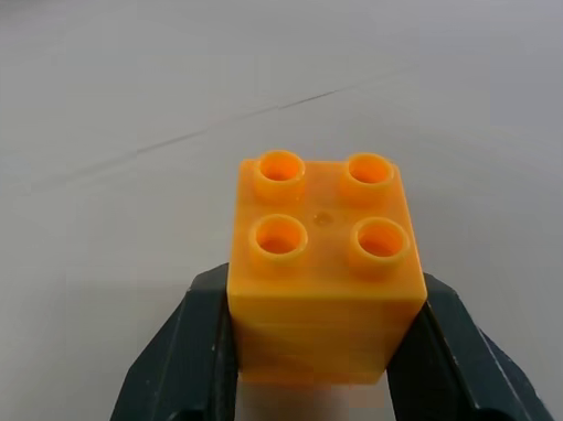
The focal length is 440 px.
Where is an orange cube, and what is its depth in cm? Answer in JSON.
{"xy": [324, 266], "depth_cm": 7.2}
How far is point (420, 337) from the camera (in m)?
0.072
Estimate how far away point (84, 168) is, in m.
0.159
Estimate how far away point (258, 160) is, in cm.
8.4
